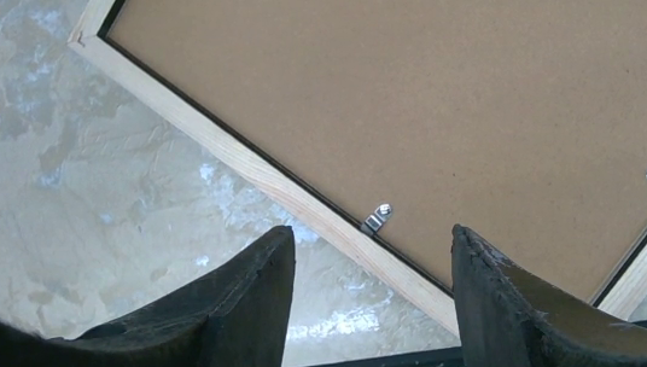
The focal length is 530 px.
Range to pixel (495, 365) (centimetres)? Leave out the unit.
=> 9.1
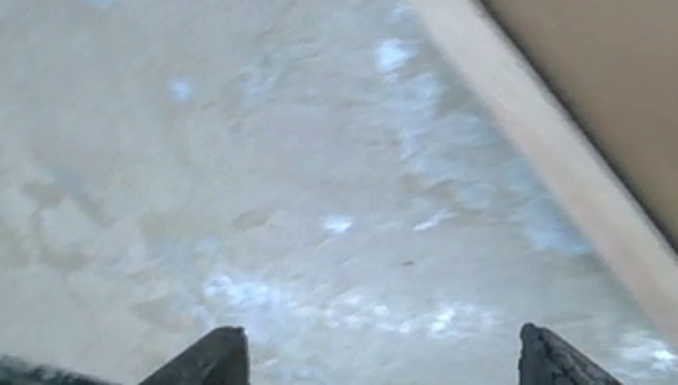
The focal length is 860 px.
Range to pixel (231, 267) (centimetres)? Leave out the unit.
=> 28.6
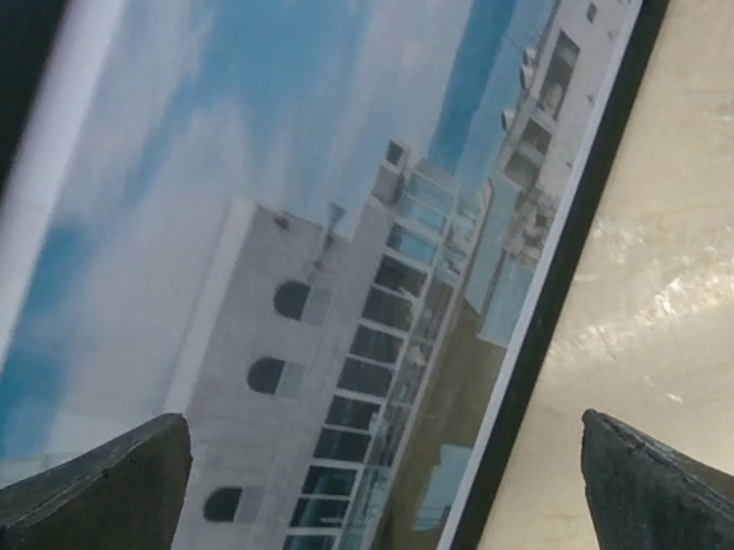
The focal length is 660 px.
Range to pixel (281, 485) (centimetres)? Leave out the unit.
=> 30.3
